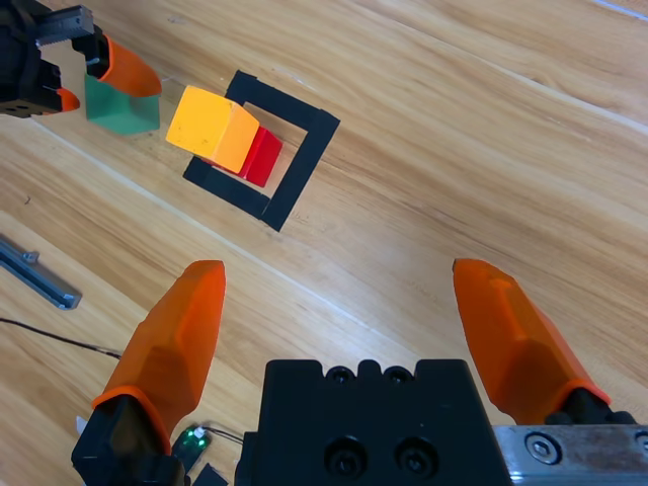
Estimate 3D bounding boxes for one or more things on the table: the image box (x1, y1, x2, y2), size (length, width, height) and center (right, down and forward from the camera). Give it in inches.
1. red block: [237, 128, 282, 187]; [1.5, 0.3, 1.6]; [-1.8, -2.5, 12.2] in

